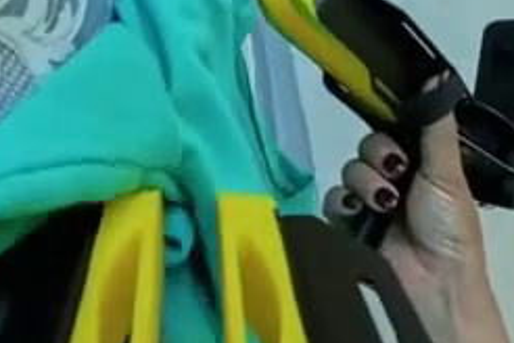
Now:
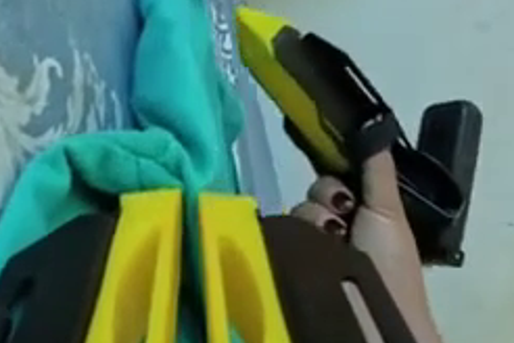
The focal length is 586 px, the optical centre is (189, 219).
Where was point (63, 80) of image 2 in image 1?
out of view
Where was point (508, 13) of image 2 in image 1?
out of view
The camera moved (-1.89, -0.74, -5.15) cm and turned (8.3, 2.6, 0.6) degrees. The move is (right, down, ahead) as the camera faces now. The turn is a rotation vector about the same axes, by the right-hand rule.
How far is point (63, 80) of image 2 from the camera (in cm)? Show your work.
Same point in image 1: out of view, so can't triangulate
Depth by eye ≈ 21.0 cm
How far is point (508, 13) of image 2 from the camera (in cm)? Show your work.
Same point in image 1: out of view, so can't triangulate
Depth by eye ≈ 81.4 cm
